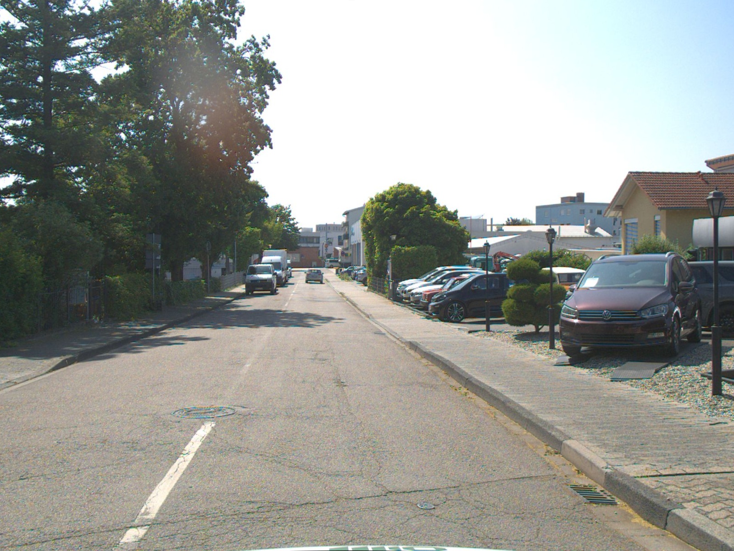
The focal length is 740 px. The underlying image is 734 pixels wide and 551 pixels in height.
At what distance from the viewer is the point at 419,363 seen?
1323 centimetres

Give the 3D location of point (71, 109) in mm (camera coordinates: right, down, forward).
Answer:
(-9723, -5182, 24107)

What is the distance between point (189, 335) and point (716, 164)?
45.8 m

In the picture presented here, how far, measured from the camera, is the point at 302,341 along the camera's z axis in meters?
17.1

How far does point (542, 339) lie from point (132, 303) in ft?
50.0

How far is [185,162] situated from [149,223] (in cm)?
325

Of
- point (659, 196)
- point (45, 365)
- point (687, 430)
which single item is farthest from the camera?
point (659, 196)

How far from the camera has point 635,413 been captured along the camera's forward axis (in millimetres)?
7920

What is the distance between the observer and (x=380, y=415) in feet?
26.8

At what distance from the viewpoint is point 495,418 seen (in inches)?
321

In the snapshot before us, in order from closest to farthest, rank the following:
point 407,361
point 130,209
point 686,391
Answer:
1. point 686,391
2. point 407,361
3. point 130,209

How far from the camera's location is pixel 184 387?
32.4ft

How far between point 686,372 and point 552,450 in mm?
4403

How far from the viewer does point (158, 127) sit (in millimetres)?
31227

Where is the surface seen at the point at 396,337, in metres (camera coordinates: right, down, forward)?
(0.77, 1.55, 19.44)

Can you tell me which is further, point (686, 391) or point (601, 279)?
point (601, 279)

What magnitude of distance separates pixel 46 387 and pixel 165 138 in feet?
73.5

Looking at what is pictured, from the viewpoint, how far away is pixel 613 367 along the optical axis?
11.3 metres

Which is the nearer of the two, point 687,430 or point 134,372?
point 687,430

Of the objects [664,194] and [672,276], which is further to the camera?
[664,194]

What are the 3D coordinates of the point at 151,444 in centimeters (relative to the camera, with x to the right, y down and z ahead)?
(-195, 145, 665)

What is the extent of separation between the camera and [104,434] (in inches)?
278

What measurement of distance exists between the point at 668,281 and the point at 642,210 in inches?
1363
